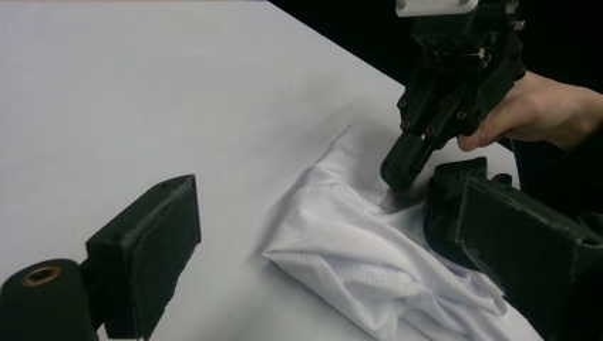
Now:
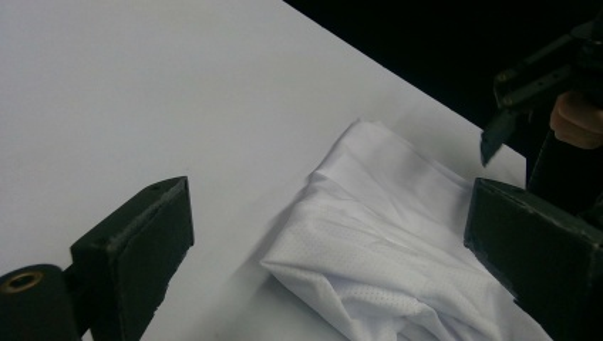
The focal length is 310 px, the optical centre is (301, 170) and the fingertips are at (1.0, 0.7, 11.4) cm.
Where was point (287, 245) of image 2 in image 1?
[288, 233]
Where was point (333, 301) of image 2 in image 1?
[335, 284]
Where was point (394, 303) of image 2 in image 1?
[393, 285]
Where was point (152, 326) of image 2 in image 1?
[164, 318]
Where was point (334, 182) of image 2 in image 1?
[331, 176]
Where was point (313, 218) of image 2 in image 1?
[312, 207]
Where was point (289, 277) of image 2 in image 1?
[291, 265]
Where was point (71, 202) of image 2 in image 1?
[85, 198]
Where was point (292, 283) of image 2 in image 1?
[294, 270]
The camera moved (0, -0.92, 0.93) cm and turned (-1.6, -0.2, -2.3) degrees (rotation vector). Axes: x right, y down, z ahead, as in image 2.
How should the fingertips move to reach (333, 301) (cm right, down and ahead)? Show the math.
Same point in image 1: (335, 284)
Lens distortion: small
With the camera's turn undone = (335, 284) rotated by (1.6, 0.2, 2.3) degrees = (331, 276)
Shift in y = 276 − 301 = -25 px
Pixels from centre = 276 − 170 = 106 px
Depth = (focal length × move down − pixels from centre × move ahead) ÷ shift = (310 × (-0.92) − 106 × 0.93) ÷ (-25) = (-285.2 − 98.58) ÷ (-25) = -383.78 ÷ (-25) = 15.4 cm
Right of the camera = (x − centre x) × depth ÷ focal length = (333 − 301) × 15.4 ÷ 310 = 1.6 cm
Down from the camera = (y − centre y) × depth ÷ focal length = (301 − 170) × 15.4 ÷ 310 = 6.5 cm
From the fingertips = (right, down, depth) − fingertips = (1.6, 6.5, 15.4) − (1.0, 0.7, 11.4) = (0.6, 5.8, 4.0) cm
Between the fingers? no
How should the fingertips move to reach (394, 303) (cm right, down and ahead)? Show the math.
Same point in image 1: (393, 285)
Lens distortion: small
With the camera's turn undone = (393, 285) rotated by (1.6, 0.2, 2.3) degrees = (389, 279)
Shift in y = 279 − 303 = -24 px
Pixels from centre = 279 − 170 = 109 px
Depth = (focal length × move down − pixels from centre × move ahead) ÷ shift = (310 × (-0.92) − 109 × 0.93) ÷ (-24) = (-285.2 − 101.37) ÷ (-24) = -386.57 ÷ (-24) = 16.1 cm
Right of the camera = (x − centre x) × depth ÷ focal length = (394 − 301) × 16.1 ÷ 310 = 4.8 cm
Down from the camera = (y − centre y) × depth ÷ focal length = (303 − 170) × 16.1 ÷ 310 = 6.9 cm
From the fingertips = (right, down, depth) − fingertips = (4.8, 6.9, 16.1) − (1.0, 0.7, 11.4) = (3.8, 6.2, 4.7) cm
Between the fingers? no
